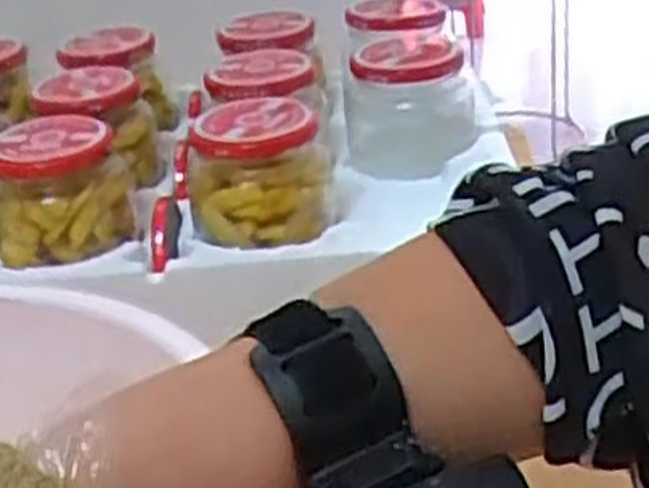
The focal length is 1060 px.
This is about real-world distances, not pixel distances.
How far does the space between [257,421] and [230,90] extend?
15.19 inches

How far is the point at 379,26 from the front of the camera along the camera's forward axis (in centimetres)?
73.0

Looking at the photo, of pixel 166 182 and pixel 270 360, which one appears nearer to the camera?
pixel 270 360

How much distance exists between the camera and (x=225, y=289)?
0.575m

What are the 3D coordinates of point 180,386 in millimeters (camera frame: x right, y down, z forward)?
(-42, 41, 305)

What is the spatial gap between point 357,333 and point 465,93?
1.387 feet

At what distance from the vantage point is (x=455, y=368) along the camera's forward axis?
31.1cm

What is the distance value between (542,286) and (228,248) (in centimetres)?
29.4

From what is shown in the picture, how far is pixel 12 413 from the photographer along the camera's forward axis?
0.493 meters

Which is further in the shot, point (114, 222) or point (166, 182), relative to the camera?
point (166, 182)

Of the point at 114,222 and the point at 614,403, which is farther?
the point at 114,222

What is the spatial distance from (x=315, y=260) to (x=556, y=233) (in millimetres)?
276

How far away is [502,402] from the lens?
12.42 inches

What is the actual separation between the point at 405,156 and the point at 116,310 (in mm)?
388

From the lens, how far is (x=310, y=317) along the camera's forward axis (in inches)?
12.38

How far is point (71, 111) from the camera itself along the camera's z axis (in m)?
0.640

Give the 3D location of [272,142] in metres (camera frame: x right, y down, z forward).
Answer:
(-0.028, -0.054, 0.563)

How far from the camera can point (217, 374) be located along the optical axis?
306 millimetres

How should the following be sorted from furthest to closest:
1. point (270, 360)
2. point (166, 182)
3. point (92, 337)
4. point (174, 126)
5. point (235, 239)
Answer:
point (174, 126), point (166, 182), point (235, 239), point (92, 337), point (270, 360)

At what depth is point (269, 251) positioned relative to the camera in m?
0.579

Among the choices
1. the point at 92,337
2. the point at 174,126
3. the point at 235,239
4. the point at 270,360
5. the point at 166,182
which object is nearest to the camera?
the point at 270,360

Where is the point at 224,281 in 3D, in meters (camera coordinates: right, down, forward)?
(-0.055, 0.021, 0.575)
